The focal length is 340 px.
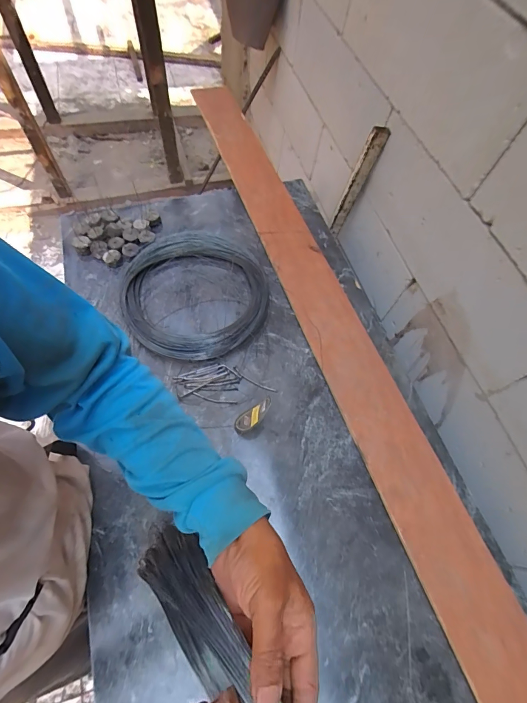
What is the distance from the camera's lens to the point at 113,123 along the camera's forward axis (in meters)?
1.848

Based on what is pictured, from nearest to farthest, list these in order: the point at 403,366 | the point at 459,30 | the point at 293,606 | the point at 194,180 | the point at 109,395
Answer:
the point at 293,606 < the point at 109,395 < the point at 459,30 < the point at 403,366 < the point at 194,180

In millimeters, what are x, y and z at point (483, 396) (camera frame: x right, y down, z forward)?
(421, 86, 644)

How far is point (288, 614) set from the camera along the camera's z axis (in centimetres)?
25.9

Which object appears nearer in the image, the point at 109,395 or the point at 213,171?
the point at 109,395

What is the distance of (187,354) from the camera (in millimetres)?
618

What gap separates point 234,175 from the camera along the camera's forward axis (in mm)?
856

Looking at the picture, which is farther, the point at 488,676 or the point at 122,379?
the point at 488,676

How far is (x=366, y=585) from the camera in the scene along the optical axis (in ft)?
1.639

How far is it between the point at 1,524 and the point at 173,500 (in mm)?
142

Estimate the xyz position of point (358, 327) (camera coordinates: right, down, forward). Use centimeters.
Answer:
(20.0, -5.0, 71.0)

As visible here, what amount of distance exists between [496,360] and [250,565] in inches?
22.77

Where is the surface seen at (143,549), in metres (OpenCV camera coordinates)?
(-0.177, 0.292, 0.495)

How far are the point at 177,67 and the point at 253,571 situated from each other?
277.8 cm

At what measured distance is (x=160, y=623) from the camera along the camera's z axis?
18.00 inches

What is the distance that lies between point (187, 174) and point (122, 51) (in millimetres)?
1040

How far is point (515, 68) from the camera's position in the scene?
0.514 meters

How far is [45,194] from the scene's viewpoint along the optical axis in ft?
5.327

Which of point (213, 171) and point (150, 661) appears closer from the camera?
point (150, 661)

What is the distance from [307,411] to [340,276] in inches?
13.27

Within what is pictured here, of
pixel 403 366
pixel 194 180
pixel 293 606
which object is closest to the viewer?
pixel 293 606

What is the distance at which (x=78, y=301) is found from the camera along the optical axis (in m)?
0.314

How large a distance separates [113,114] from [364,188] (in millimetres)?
1827
